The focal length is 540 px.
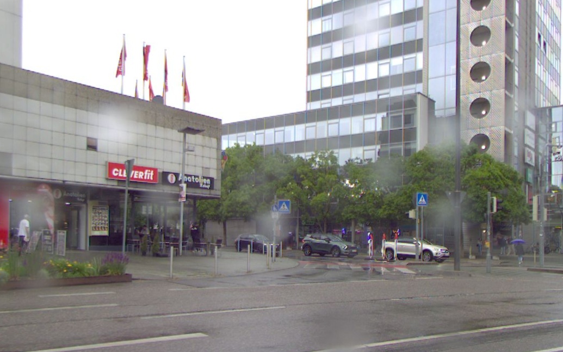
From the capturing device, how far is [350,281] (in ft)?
47.6

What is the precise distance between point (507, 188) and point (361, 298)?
40.4 metres

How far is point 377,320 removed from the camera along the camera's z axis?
8.36 m

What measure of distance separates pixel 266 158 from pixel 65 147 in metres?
40.1

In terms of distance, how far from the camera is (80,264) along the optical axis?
13084 mm

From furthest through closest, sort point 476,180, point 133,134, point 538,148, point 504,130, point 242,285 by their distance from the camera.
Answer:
point 504,130 > point 476,180 > point 133,134 > point 538,148 > point 242,285

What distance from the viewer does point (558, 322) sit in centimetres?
886

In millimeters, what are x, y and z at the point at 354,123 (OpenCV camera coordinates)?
(8585, -5935, 65057)

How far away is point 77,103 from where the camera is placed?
25277mm

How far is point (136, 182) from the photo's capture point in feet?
91.2

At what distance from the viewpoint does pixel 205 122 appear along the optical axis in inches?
1272

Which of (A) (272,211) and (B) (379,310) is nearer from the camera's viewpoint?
(B) (379,310)

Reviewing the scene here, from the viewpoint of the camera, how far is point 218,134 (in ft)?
108

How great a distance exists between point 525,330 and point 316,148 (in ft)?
174

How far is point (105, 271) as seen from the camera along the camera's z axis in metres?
13.4

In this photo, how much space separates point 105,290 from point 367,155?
4909 centimetres

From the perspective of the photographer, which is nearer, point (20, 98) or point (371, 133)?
point (20, 98)

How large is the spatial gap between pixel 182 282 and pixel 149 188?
17.6 metres

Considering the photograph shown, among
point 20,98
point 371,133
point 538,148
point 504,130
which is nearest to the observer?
point 20,98

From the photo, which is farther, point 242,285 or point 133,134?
point 133,134

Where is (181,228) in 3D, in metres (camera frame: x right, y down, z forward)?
(-6.10, 3.07, 32.15)

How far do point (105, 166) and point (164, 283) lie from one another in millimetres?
15026

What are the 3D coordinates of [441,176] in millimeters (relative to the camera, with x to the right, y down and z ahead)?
(14129, 147, 48553)
